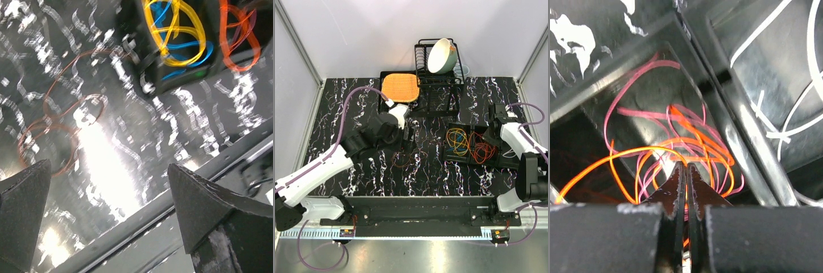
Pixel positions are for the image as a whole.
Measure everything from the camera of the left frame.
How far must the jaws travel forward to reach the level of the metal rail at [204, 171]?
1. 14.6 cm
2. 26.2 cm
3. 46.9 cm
1.

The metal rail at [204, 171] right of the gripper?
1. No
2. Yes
2.

